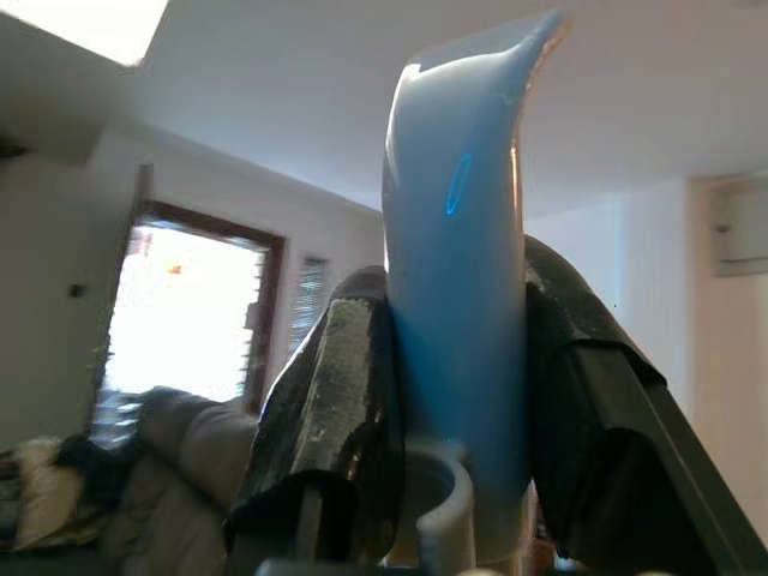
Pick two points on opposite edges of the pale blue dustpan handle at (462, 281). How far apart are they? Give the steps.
Actual span ~ 1.9 cm
Endpoints: (387, 276), (525, 287)
Span in pixels = sqrt((525 - 387)**2 + (287 - 276)**2) = 138 px
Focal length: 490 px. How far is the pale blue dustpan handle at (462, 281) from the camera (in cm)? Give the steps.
Distance from the camera = focal length * actual span / span in pixels = 490 * 1.9 / 138 = 6.7 cm
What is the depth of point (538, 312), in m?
0.068
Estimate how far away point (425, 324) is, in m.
0.068
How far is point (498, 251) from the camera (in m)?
0.064
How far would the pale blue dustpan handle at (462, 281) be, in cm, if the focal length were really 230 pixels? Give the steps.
Distance from the camera = focal length * actual span / span in pixels = 230 * 1.9 / 138 = 3.2 cm
